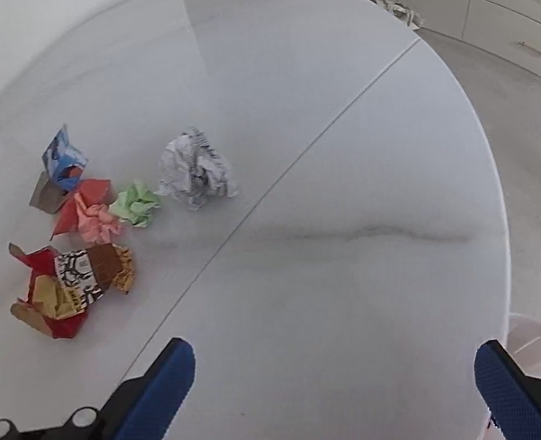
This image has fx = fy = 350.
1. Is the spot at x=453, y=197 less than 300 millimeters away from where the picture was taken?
yes
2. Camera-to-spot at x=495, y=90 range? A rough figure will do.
about 1317 millimeters
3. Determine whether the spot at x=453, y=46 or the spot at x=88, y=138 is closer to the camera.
the spot at x=88, y=138
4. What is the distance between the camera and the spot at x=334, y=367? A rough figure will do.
about 207 millimeters
